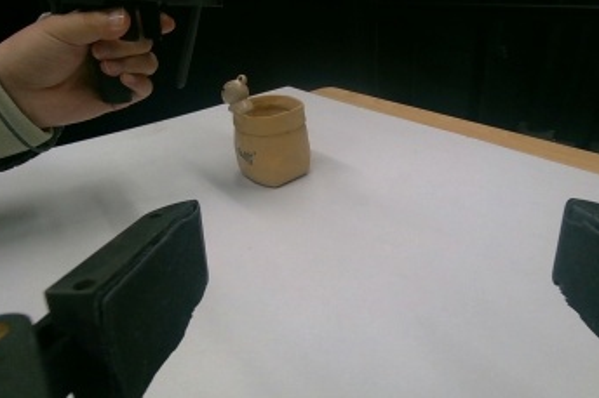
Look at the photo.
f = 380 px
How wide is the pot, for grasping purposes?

roughly 75 mm

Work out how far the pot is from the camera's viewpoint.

roughly 373 mm

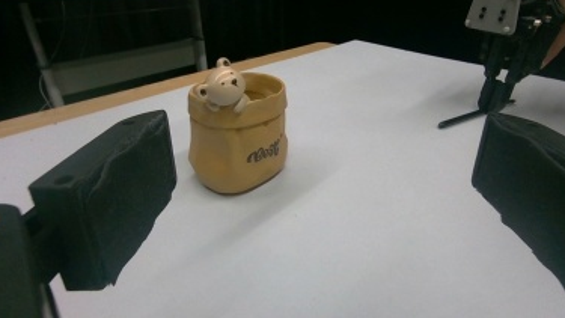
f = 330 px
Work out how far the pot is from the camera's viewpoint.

roughly 245 mm

